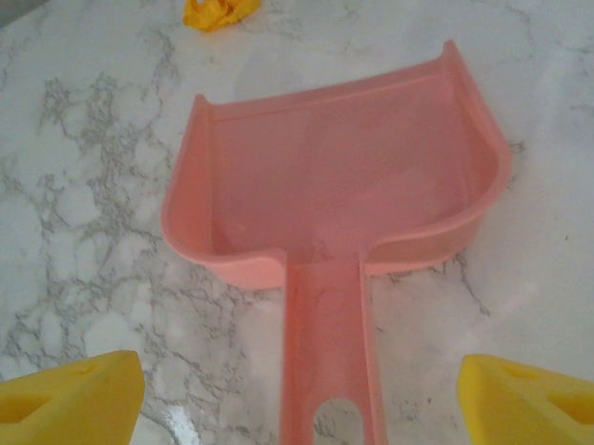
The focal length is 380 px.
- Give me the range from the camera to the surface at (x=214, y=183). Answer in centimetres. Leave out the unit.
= 20.0
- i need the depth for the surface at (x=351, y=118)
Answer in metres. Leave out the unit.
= 0.200
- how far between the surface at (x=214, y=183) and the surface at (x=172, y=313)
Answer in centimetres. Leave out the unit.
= 7.1
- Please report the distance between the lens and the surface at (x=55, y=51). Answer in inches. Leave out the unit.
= 13.2
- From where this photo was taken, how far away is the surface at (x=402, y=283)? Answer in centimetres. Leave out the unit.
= 14.7
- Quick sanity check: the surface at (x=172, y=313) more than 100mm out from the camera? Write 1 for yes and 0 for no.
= 1
